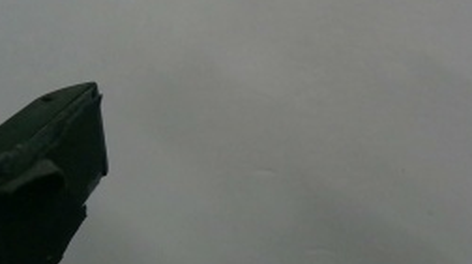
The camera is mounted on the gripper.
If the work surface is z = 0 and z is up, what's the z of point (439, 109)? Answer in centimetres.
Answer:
It's 0.0 centimetres up.
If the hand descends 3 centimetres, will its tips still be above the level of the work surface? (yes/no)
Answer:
yes
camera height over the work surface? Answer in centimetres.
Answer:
It's 16.6 centimetres up.
